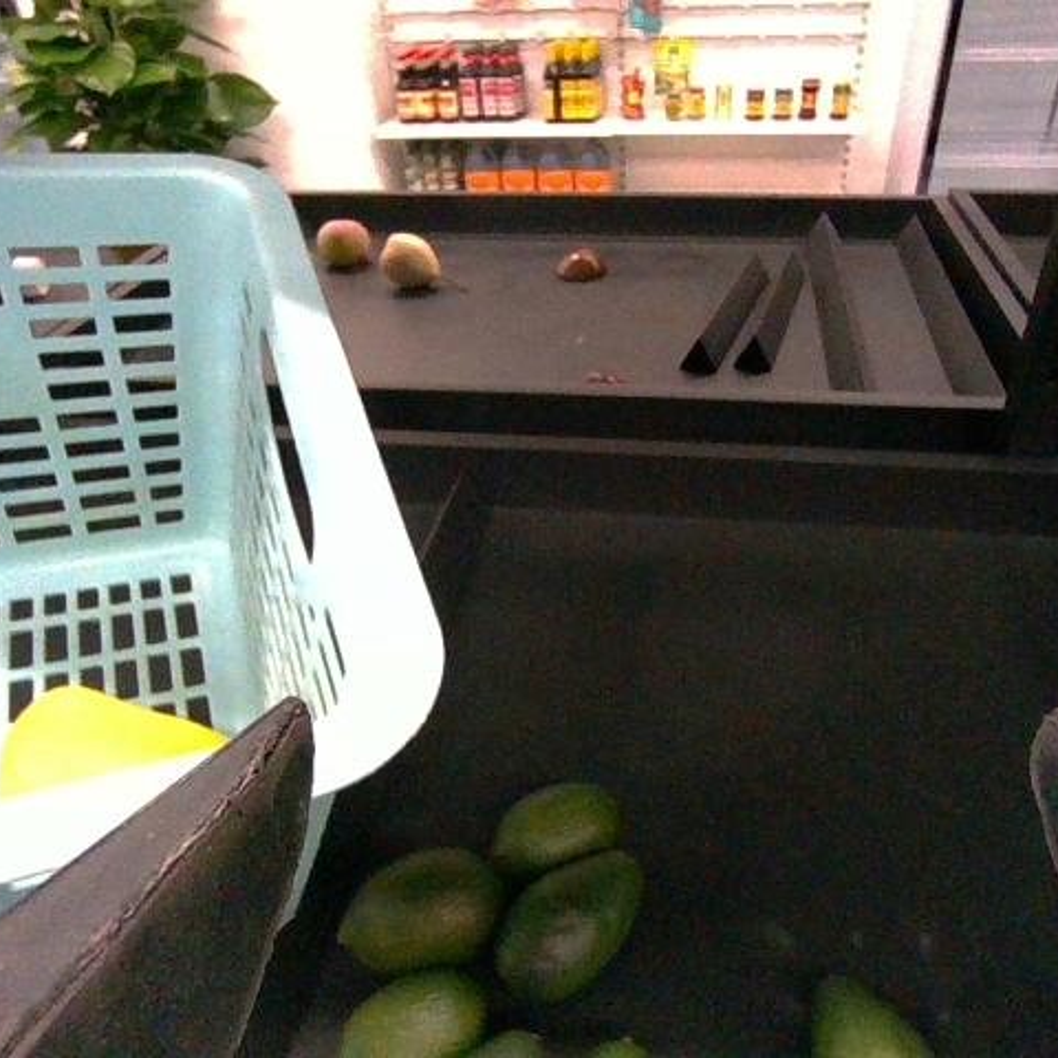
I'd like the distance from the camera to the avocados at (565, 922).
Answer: ~45.7 centimeters
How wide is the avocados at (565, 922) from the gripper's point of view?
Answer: ~5.5 centimeters
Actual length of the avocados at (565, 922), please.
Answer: ~9.4 centimeters
